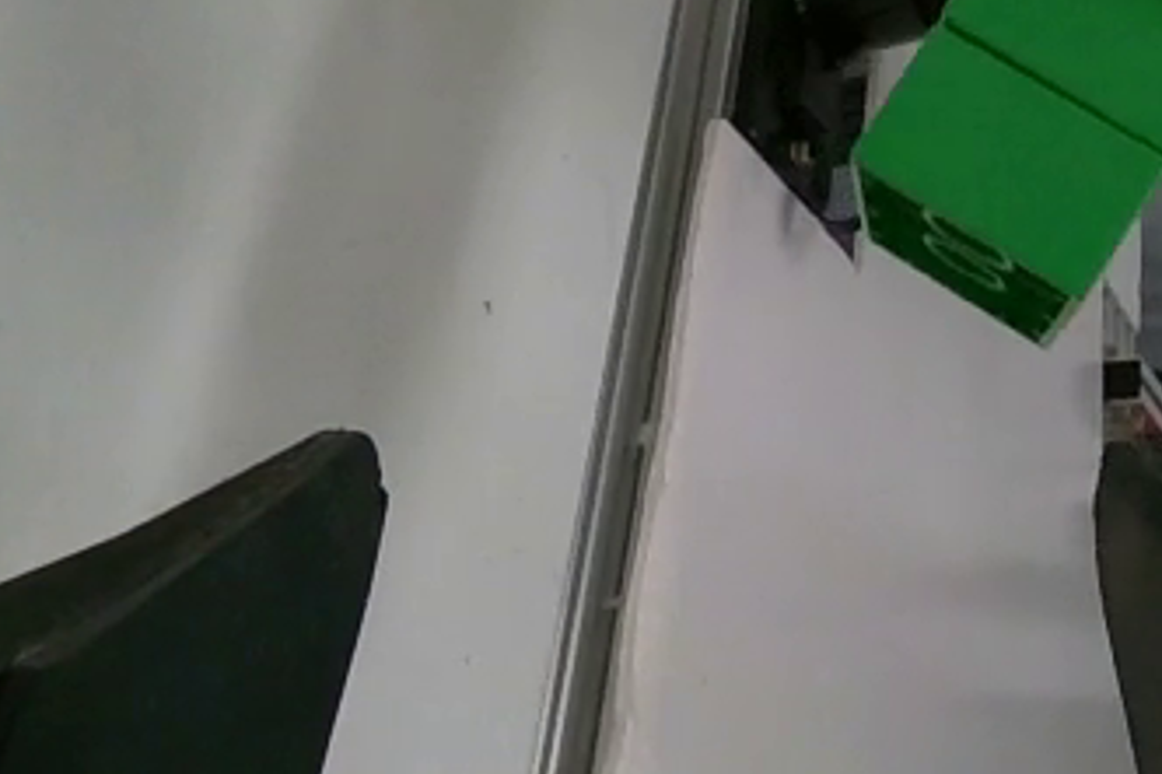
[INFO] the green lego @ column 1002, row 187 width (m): 0.031
